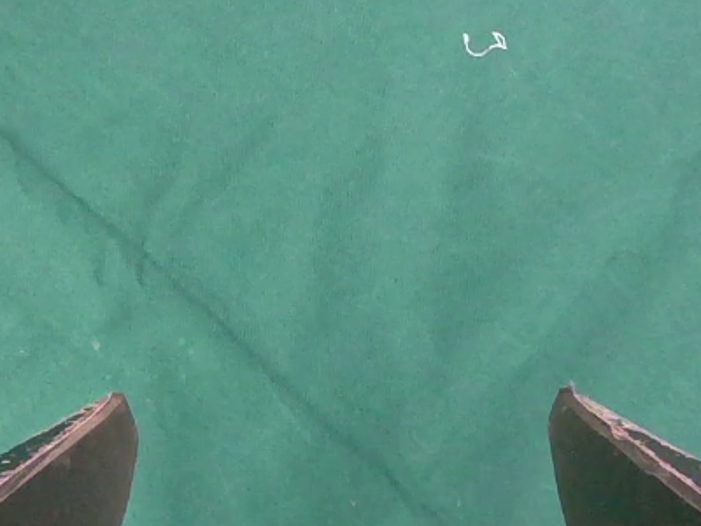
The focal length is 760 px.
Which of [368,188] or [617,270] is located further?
[617,270]

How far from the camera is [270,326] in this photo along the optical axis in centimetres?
27.1

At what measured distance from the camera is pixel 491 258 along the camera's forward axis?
0.975 feet

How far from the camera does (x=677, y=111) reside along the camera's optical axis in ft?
1.09

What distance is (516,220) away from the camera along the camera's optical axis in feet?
0.99

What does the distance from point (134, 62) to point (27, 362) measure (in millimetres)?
112

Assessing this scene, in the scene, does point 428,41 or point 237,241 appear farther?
point 428,41

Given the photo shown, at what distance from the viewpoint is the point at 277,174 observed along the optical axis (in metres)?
0.28

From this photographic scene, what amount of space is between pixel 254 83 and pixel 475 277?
11.1cm

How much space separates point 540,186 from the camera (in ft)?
1.01

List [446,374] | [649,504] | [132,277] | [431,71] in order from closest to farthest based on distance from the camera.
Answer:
1. [649,504]
2. [132,277]
3. [446,374]
4. [431,71]

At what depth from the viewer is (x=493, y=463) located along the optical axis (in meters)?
0.28

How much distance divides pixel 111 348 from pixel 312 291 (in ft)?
0.24

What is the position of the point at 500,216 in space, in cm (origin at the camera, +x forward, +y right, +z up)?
(30.1, 5.9, 1.8)

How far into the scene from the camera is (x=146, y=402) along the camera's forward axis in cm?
25.6

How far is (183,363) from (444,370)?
0.316 feet

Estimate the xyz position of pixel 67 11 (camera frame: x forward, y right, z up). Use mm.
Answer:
(274, -100, 88)

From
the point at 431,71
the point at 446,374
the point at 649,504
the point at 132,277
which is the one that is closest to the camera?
the point at 649,504

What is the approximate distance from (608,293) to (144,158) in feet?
0.62

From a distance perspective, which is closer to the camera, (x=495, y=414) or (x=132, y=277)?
(x=132, y=277)

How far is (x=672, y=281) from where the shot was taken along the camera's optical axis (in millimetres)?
316

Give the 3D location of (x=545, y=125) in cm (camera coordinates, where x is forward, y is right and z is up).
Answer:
(31.4, 7.9, 5.5)

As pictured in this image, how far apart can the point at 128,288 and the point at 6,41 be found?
0.312 ft
